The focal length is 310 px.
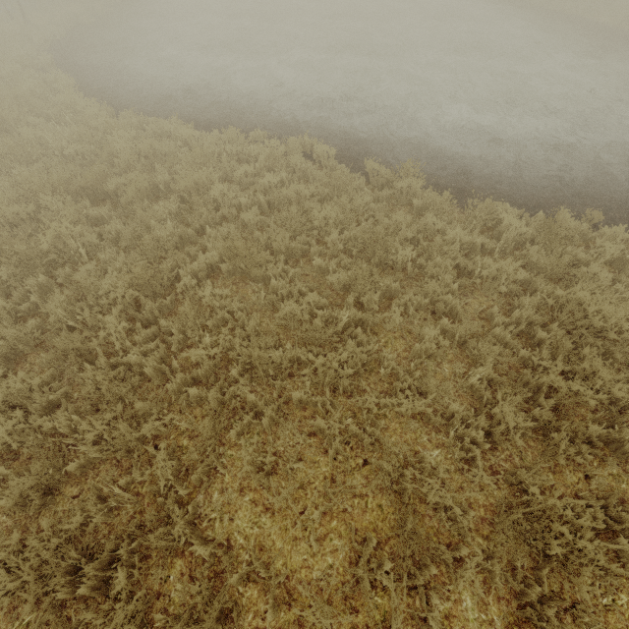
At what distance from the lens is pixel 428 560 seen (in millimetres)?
2984

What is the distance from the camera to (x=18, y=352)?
4449 mm

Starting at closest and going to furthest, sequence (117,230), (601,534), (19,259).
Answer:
(601,534)
(19,259)
(117,230)

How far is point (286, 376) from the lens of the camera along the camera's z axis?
4297mm

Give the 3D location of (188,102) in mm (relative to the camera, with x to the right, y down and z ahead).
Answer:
(-3881, -6508, 9664)

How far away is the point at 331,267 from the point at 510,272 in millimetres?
2681

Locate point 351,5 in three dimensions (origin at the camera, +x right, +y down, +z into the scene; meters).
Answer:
(2.01, -16.85, 17.14)

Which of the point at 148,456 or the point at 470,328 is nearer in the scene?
the point at 148,456

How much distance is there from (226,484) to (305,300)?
8.23 feet

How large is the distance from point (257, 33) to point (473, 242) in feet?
50.0

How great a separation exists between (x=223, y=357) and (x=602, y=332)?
5436mm

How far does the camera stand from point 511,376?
4195 millimetres

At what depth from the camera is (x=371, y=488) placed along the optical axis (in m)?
3.21

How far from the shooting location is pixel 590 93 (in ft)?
32.9

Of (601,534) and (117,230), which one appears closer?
(601,534)

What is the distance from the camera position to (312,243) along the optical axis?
5.62 m

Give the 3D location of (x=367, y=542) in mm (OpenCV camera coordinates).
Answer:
(536, 2319, 3205)

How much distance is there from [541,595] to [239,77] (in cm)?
1439

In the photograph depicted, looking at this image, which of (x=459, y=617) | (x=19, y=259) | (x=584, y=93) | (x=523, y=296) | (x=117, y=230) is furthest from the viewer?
(x=584, y=93)

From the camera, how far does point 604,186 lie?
22.9 feet

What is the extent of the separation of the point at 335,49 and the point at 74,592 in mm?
16893

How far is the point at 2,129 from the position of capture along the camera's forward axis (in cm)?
793

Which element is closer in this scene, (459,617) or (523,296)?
(459,617)
